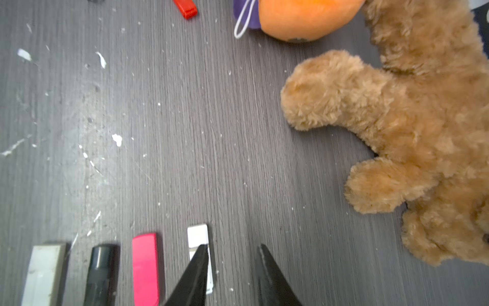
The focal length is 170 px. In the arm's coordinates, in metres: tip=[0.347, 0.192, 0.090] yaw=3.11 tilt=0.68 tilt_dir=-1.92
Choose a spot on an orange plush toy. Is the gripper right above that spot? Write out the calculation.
Orange plush toy: at (413, 106)
Spot straight below the gripper: (217, 223)
Gap right in the image ≈ 0.173 m
Gap up in the image ≈ 0.105 m
Image right, in the arm's axes = (cos(yaw), sin(yaw)) = (cos(3.11), sin(3.11)) = (-1.000, 0.032)
Image up, in the arm's axes = (-sin(yaw), cos(yaw)) = (-0.032, -1.000)
Move = gap right * image right + gap up * image up = 0.173 * (-1.000, 0.032) + 0.105 * (-0.032, -1.000) = (-0.176, -0.099) m
Goal = tip + move = (0.347, 0.192) + (-0.176, -0.099) = (0.171, 0.093) m
Distance to move = sqrt((-0.176)^2 + (-0.099)^2) = 0.202 m
Lined up (within 0.02 m)? 0.202 >= 0.02, so no
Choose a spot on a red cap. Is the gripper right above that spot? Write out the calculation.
Red cap: at (145, 253)
Spot straight below the gripper: (217, 223)
Gap right in the image ≈ -0.062 m
Gap up in the image ≈ -0.019 m
Image right, in the arm's axes = (cos(yaw), sin(yaw)) = (cos(3.11), sin(3.11)) = (-1.000, 0.032)
Image up, in the arm's axes = (-sin(yaw), cos(yaw)) = (-0.032, -1.000)
Move = gap right * image right + gap up * image up = -0.062 * (-1.000, 0.032) + (-0.019) * (-0.032, -1.000) = (0.063, 0.017) m
Goal = tip + move = (0.347, 0.192) + (0.063, 0.017) = (0.410, 0.209) m
Distance to move = sqrt(0.063^2 + 0.017^2) = 0.065 m
Lined up (within 0.02 m)? 0.065 >= 0.02, so no
